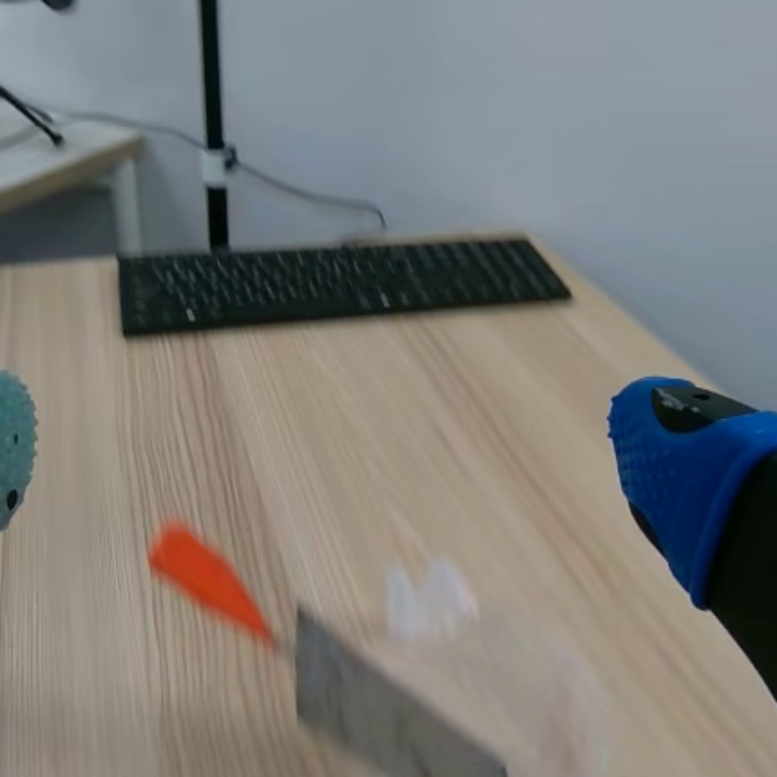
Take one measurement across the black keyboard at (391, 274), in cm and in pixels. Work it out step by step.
Real size ≈ 40.6 cm
Edges: (120, 298), (544, 262)
Size in the image = √((544 − 120)² + (298 − 262)²) = 426 px
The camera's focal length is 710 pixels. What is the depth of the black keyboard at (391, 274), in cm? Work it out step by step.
Depth = focal length × real size ÷ size in the image = 710 × 40.6 ÷ 426 = 67.7 cm
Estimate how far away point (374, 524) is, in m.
0.439
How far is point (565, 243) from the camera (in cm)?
79.4
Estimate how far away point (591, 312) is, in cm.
67.8
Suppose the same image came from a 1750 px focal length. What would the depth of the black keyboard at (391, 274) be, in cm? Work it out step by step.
Depth = focal length × real size ÷ size in the image = 1750 × 40.6 ÷ 426 = 166.8 cm
